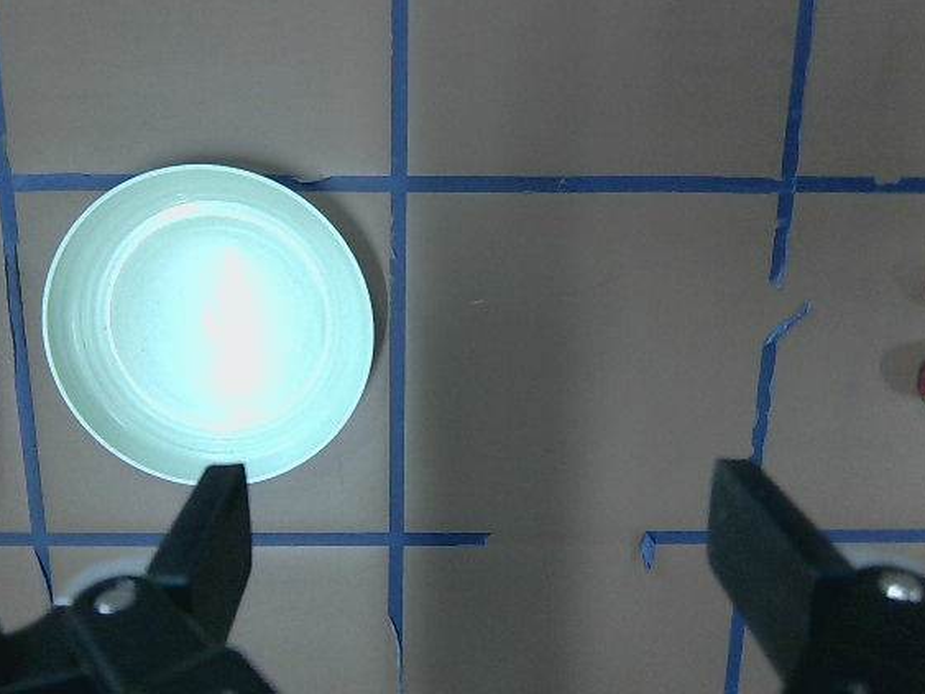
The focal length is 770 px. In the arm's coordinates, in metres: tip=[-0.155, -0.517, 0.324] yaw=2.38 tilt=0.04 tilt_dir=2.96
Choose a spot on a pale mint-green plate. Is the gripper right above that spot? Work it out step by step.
Pale mint-green plate: at (209, 311)
Where the gripper would land: (434, 265)
Gap right in the image ≈ -0.139 m
Gap up in the image ≈ -0.024 m
Image right, in the arm's axes = (cos(yaw), sin(yaw)) = (cos(2.38), sin(2.38)) = (-0.724, 0.690)
Image up, in the arm's axes = (-sin(yaw), cos(yaw)) = (-0.690, -0.724)
Move = gap right × image right + gap up × image up = -0.139 × (-0.724, 0.690) + (-0.024) × (-0.690, -0.724) = (0.117, -0.079) m
Target = tip + move = (-0.155, -0.517) + (0.117, -0.079) = (-0.038, -0.596) m
Length of the move = √(0.117² + (-0.079)²) = 0.141 m
Lined up (within 0.02 m)? 0.141 ≥ 0.02, so no
